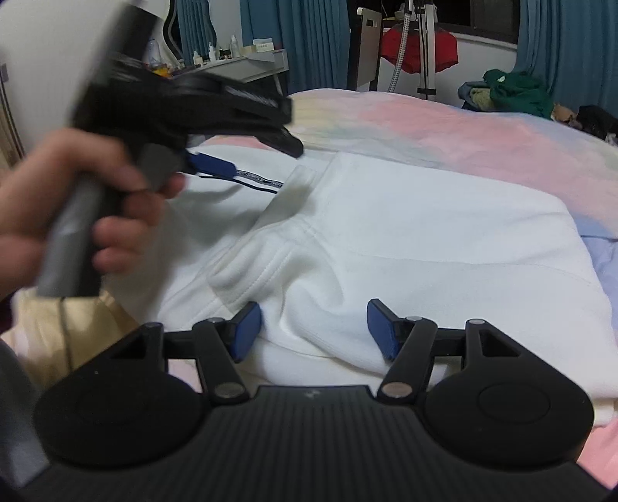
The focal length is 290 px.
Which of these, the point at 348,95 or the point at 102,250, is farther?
the point at 348,95

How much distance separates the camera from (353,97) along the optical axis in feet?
1.807

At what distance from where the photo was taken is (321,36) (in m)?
1.482

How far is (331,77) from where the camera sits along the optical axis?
161.6cm

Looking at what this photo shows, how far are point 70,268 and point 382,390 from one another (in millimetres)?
164

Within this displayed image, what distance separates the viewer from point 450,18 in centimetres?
127.9

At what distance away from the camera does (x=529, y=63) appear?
0.998 m

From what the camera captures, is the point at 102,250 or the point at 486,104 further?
the point at 486,104

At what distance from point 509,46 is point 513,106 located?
0.665 m

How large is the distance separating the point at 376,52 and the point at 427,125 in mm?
965

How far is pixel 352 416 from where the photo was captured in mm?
52

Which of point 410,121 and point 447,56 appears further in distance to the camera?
point 447,56

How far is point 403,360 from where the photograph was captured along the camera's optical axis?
0.227ft

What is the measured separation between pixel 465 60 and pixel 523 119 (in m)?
1.256

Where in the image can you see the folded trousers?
(405, 239)

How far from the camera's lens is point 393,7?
5.170ft

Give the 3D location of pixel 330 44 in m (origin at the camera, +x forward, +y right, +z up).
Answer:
(1.488, 0.086, 1.277)

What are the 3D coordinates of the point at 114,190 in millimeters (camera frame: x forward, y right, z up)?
(137, -119, 33)
